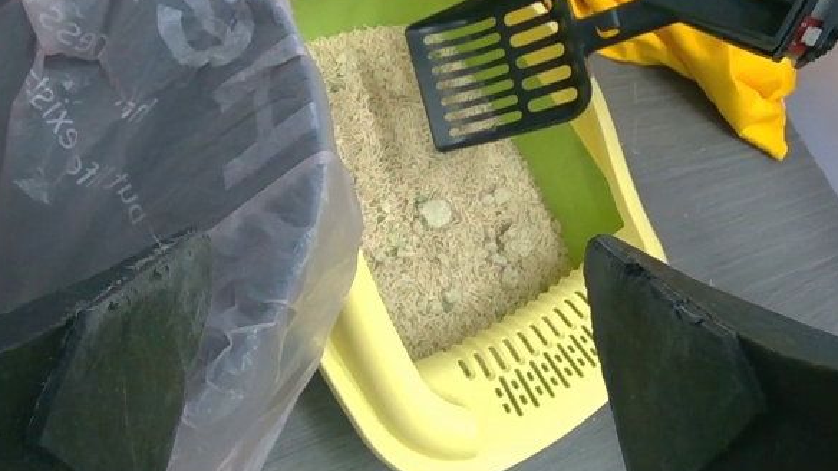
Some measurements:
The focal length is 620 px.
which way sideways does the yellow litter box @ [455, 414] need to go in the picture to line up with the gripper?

left

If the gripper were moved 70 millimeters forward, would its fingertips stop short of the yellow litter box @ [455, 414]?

no

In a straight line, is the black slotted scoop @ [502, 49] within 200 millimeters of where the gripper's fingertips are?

no

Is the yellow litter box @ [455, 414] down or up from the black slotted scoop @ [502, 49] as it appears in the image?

down

